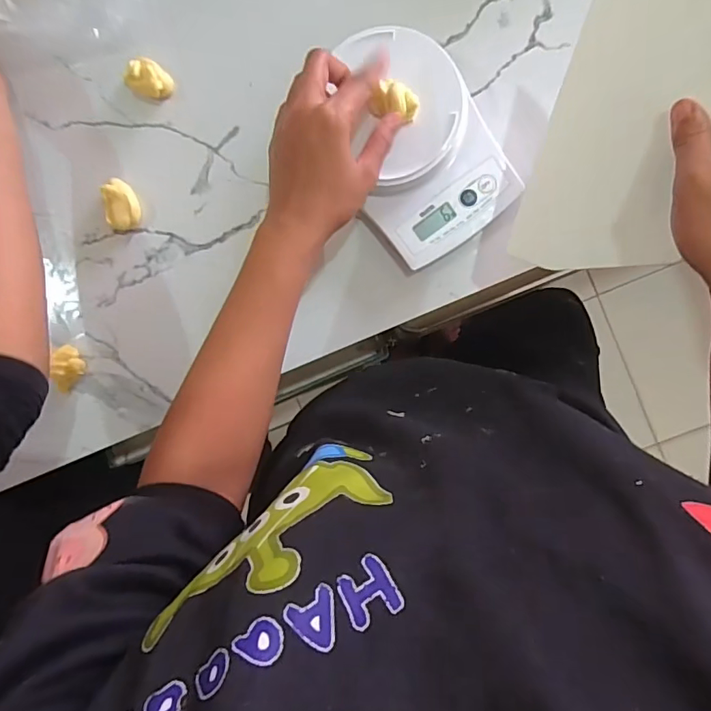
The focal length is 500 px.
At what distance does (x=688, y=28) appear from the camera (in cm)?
28.2

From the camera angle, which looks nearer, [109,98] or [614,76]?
[614,76]

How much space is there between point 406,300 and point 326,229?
130mm

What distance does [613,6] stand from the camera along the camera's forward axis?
0.305 m

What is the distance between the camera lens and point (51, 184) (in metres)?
0.483

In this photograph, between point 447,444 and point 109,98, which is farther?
point 109,98

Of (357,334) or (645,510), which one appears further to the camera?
(357,334)

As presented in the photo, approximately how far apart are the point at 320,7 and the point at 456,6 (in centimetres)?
12.3

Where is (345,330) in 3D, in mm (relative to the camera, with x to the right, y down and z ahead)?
(-9, -23, 471)

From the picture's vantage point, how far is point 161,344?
1.591 feet

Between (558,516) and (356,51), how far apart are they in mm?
386

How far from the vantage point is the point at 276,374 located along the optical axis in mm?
379

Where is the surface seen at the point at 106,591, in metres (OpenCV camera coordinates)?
(-0.115, 0.109, 0.231)

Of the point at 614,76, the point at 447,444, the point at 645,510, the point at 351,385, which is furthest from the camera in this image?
the point at 351,385

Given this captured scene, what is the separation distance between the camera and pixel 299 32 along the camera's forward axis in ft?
1.499

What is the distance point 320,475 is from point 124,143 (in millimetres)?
404

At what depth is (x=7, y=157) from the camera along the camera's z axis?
1.356 feet

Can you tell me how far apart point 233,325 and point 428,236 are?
7.52 inches

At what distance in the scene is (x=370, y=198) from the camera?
0.436 metres

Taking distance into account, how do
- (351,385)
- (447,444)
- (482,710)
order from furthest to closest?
(351,385)
(447,444)
(482,710)

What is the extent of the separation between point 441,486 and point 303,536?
6.3cm

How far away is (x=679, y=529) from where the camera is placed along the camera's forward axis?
17.4 centimetres

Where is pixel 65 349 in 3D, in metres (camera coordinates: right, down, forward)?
(-0.282, -0.006, 0.485)
